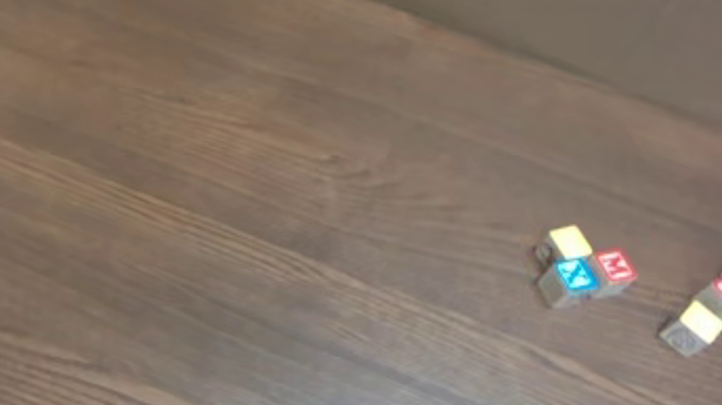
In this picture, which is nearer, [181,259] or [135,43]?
[181,259]

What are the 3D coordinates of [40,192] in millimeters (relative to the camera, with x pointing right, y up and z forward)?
(-275, 10, 556)

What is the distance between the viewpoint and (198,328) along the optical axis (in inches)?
20.44

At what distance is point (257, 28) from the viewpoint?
29.54 inches

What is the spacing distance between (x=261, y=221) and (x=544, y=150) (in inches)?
12.48

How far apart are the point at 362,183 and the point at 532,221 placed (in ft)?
0.544

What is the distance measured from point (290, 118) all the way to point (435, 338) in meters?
0.259

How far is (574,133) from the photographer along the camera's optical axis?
2.531ft

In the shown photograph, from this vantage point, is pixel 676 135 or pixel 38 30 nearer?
pixel 38 30

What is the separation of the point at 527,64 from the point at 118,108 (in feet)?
1.513

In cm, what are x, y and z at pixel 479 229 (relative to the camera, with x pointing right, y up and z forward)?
(10.6, -2.7, 65.5)

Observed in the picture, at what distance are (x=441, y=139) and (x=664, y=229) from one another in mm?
233

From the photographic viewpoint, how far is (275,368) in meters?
0.517

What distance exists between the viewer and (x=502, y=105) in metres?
0.770

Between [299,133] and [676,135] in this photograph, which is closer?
[299,133]

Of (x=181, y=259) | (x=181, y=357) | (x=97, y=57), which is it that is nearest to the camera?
(x=181, y=357)

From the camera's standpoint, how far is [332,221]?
0.618 meters

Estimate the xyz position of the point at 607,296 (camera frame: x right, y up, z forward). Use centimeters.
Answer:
(21.8, -8.7, 64.6)

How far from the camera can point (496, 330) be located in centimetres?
59.3

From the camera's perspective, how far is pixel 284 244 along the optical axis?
58.8cm

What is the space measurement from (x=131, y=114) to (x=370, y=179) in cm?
23.5

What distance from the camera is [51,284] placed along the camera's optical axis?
0.507 metres

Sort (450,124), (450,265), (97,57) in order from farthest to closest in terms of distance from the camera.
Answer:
(450,124) > (97,57) > (450,265)
